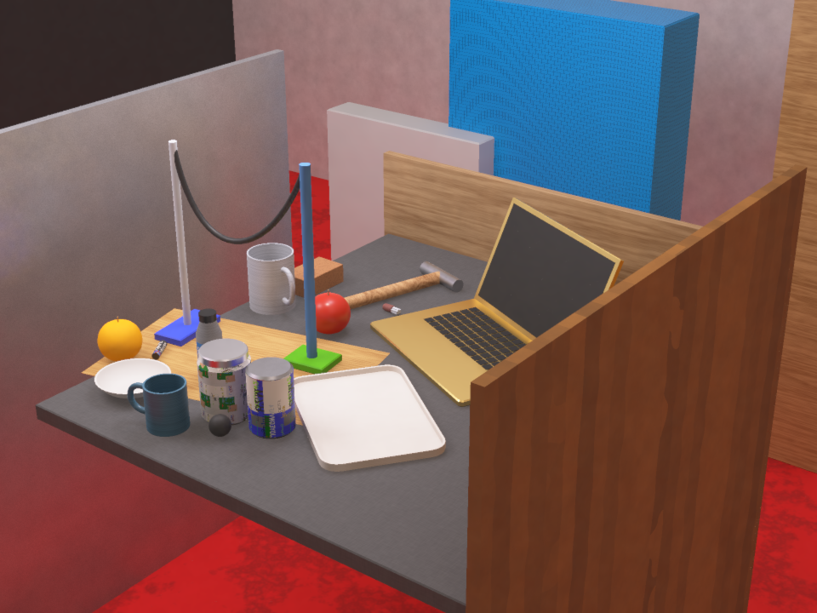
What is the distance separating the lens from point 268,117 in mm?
2852

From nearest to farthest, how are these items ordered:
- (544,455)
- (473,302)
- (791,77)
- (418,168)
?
(544,455) < (473,302) < (418,168) < (791,77)

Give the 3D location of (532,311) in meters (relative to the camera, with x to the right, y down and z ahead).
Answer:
(0.222, 0.008, 2.323)

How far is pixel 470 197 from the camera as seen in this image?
103.64 inches

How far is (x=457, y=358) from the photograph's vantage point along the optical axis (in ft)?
7.372

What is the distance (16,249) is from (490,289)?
88.2 centimetres

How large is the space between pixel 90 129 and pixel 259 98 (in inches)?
18.36

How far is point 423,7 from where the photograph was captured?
474.5 cm

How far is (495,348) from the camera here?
7.487 ft

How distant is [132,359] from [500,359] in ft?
2.074

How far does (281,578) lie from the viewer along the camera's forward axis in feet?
9.564

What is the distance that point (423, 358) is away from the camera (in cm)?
225.0

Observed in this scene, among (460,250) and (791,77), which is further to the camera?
(791,77)

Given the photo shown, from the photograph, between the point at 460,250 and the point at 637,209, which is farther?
the point at 637,209

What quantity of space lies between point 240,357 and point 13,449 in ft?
2.385

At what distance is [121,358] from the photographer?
2239 mm

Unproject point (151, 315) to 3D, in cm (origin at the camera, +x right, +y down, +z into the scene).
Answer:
(-54.0, 1.9, 271.8)
